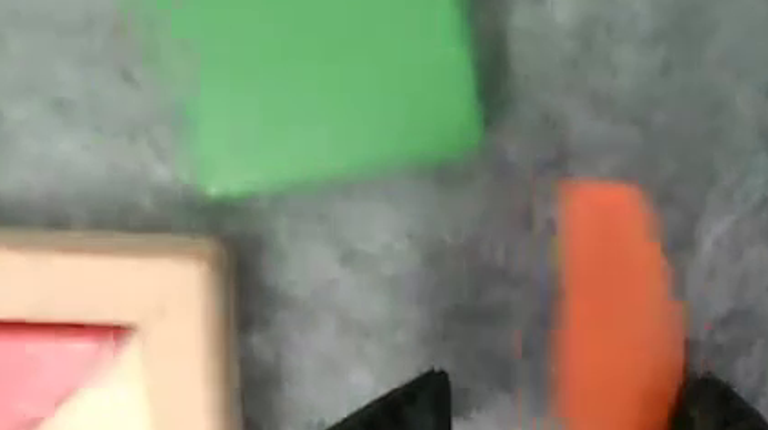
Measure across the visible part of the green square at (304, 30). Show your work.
Real span ~ 4.0 cm
Edges: (158, 58), (462, 1)
Span in the image = sqrt((462 - 158)**2 + (58 - 1)**2) = 309 px
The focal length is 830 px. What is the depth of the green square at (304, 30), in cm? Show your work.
Depth = focal length * real span / span in the image = 830 * 4.0 / 309 = 10.7 cm
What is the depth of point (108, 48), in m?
0.11
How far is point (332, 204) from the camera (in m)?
0.11
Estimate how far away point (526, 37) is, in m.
0.11
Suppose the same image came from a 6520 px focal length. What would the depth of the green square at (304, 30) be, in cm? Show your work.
Depth = focal length * real span / span in the image = 6520 * 4.0 / 309 = 84.4 cm
